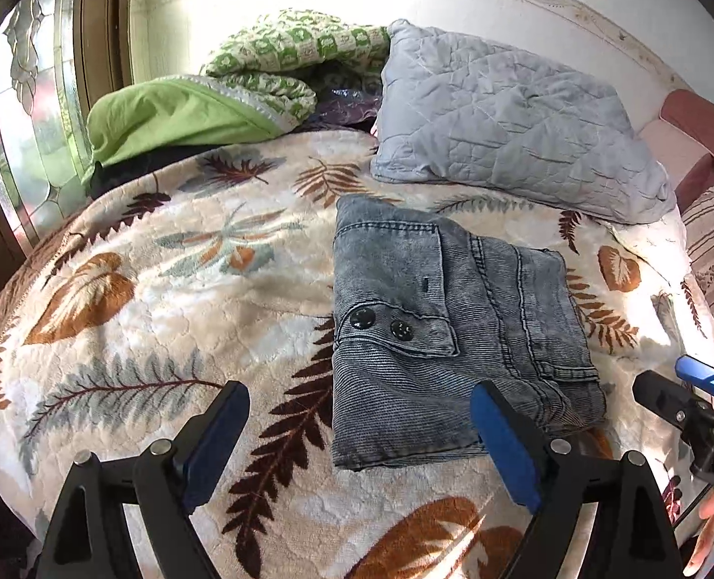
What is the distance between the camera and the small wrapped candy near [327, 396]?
not in view
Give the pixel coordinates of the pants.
[451, 327]
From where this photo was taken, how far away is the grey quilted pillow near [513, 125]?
38.7 centimetres
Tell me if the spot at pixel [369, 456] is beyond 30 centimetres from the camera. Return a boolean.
false
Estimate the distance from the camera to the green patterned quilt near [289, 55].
41.8 centimetres
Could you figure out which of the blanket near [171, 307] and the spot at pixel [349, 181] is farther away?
the spot at pixel [349, 181]
